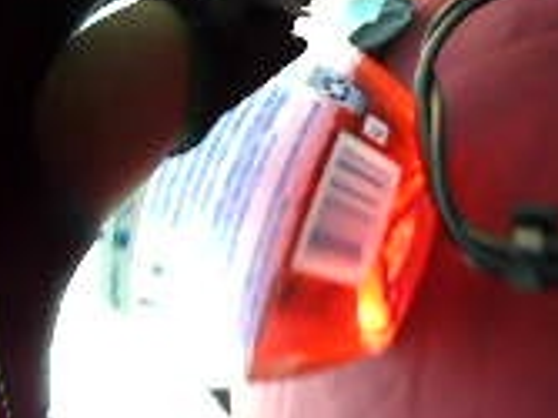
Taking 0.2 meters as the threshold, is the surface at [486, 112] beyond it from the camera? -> Nope.
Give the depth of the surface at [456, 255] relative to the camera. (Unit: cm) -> Roughly 7.5 centimeters.
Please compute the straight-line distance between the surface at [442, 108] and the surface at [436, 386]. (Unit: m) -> Roughly 0.092 meters.
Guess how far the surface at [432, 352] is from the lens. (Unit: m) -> Roughly 0.070 meters.
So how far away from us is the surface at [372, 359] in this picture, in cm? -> Roughly 9.7 centimeters.
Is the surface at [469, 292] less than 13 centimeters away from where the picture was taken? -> Yep.
